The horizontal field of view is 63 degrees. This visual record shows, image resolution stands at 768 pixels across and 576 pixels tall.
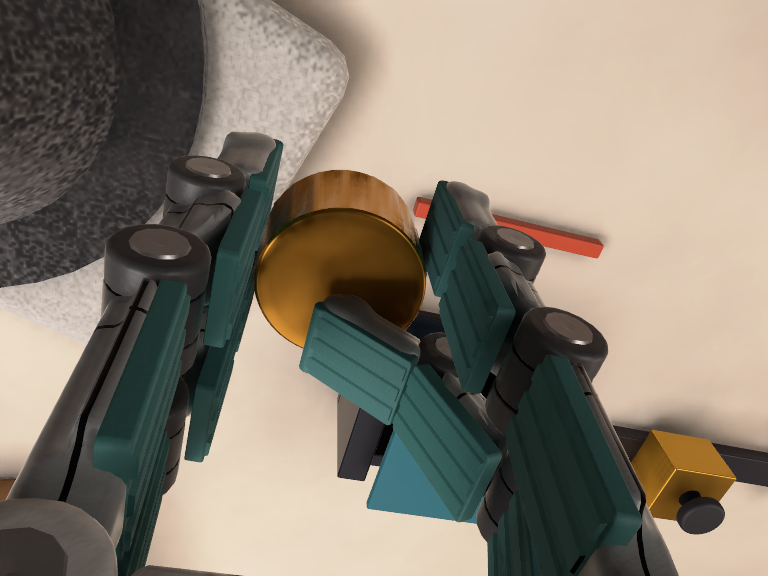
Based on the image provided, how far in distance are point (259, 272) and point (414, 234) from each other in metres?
0.039

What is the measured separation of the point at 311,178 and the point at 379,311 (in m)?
0.039

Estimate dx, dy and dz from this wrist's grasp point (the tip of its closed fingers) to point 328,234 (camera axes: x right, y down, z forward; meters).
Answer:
(-0.003, -0.010, -0.005)

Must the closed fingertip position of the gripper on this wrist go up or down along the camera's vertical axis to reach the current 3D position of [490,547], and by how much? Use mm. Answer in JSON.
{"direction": "down", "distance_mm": 51}

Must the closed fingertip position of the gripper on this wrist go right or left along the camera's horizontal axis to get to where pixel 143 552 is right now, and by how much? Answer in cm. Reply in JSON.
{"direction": "left", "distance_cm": 2.4}

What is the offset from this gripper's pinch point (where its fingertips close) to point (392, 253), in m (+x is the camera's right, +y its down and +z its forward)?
(0.012, -0.006, -0.001)

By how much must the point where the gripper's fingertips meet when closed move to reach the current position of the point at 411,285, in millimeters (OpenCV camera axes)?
(17, 1, 4)

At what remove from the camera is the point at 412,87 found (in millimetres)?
474

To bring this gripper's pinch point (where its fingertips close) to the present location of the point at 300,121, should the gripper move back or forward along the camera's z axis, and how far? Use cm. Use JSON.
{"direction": "forward", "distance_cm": 28.1}

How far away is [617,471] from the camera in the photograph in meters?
0.077

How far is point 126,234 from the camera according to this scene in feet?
0.301

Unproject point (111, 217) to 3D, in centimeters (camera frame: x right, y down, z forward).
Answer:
(-19.1, -4.9, 43.4)

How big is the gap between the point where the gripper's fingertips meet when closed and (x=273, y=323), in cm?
2.2

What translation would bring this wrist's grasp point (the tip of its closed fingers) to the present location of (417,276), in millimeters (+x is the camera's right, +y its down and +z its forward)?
(18, -1, 2)

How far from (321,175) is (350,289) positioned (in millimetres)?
32

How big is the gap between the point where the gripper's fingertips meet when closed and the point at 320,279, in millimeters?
5

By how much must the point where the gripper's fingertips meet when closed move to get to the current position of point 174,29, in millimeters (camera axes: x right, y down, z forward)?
(-117, -156, 230)

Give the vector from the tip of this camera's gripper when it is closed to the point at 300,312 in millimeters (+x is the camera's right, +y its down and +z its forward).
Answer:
(-10, 8, 6)

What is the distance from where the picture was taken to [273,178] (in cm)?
13.6

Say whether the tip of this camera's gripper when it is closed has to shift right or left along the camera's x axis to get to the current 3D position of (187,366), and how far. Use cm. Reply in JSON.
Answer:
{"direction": "left", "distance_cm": 2.1}
